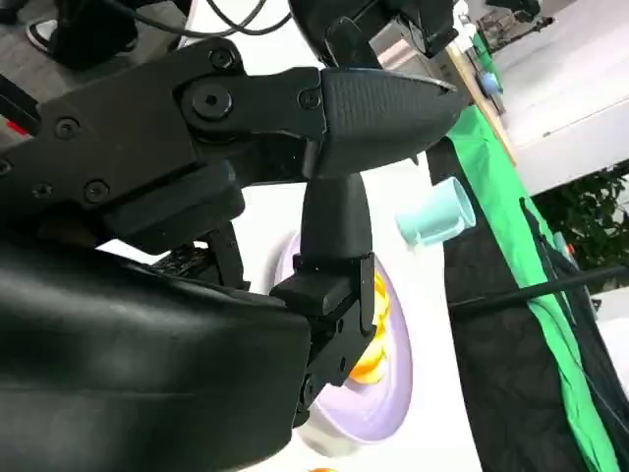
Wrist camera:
Estimate the distance between the camera and the surface at (367, 363).

31.3 cm

depth of the surface at (369, 367)

31.5 cm

Distance between the surface at (367, 363) and the surface at (369, 367) please

0.5 cm

